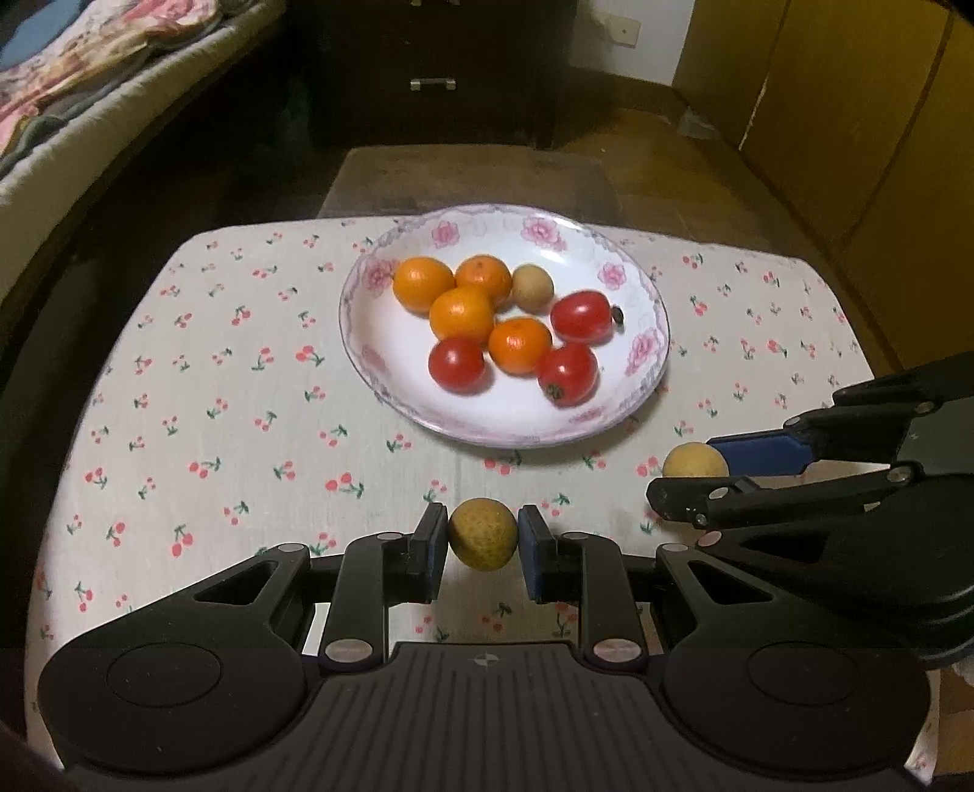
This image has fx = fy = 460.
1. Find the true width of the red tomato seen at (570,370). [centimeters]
3.1
